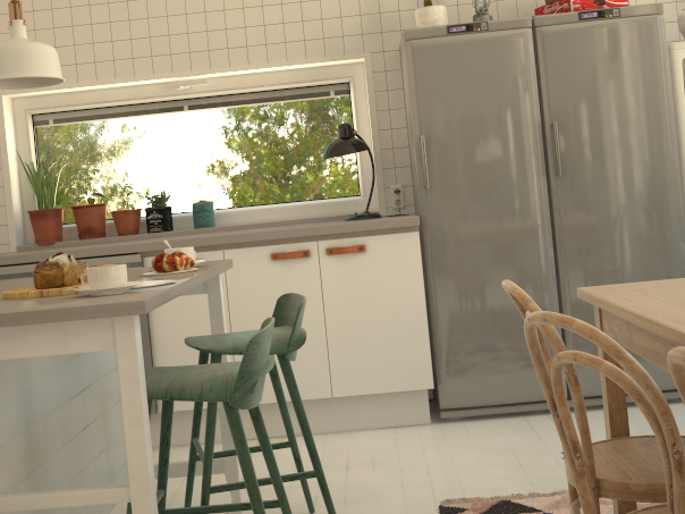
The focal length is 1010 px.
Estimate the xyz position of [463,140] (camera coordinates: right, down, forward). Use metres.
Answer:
(0.53, -0.52, 4.44)

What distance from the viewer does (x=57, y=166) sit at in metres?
5.18

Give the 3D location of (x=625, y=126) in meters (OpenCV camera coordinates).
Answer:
(1.24, -0.57, 4.42)

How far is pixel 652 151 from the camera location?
14.5 ft

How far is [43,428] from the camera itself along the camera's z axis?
2.58 meters

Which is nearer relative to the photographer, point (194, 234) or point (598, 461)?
point (598, 461)

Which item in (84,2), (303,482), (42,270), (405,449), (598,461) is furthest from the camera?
(84,2)

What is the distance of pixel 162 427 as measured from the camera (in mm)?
2651

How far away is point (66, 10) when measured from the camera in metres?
4.96

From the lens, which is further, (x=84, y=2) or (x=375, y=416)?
(x=84, y=2)

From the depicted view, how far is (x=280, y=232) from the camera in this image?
4.41 meters

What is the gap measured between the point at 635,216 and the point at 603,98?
1.76 ft

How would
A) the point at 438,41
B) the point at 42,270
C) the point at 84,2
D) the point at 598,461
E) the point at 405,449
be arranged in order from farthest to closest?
the point at 84,2 > the point at 438,41 > the point at 405,449 > the point at 42,270 > the point at 598,461

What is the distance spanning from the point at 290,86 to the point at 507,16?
44.9 inches

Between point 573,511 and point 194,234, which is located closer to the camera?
point 573,511

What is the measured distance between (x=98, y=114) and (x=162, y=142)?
0.37 meters

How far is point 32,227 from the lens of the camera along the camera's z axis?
503cm

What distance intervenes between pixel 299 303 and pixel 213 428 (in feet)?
1.54

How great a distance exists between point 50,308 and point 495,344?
2.69 metres

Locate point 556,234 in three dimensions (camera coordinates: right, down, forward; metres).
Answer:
(0.94, -0.10, 4.46)

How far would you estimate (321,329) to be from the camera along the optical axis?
4.46 meters

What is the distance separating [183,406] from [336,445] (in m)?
0.71

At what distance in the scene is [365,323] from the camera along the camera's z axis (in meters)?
4.46
